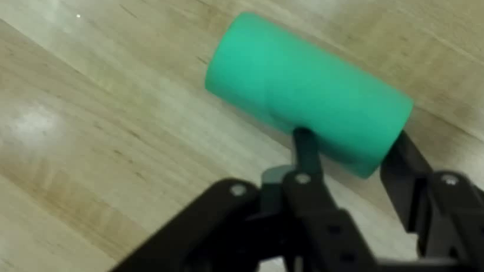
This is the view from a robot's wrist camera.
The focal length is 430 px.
(1) To grasp the green cylindrical block, what opening width is needed?
Solution: The green cylindrical block: about 35 mm.
(2) The green cylindrical block length?
Solution: About 75 mm.
